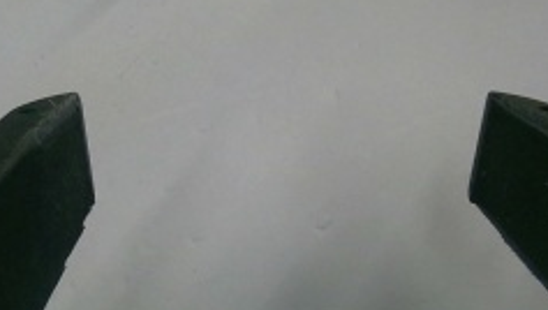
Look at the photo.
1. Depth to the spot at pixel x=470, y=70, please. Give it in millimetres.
~159 mm
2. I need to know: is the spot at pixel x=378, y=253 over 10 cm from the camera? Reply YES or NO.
YES
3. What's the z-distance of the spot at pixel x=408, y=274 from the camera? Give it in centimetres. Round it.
~13 cm
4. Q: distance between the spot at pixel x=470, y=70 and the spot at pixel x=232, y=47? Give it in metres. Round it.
~0.09 m
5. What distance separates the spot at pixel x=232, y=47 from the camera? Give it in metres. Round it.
~0.19 m
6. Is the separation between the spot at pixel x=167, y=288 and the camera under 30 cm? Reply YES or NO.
YES
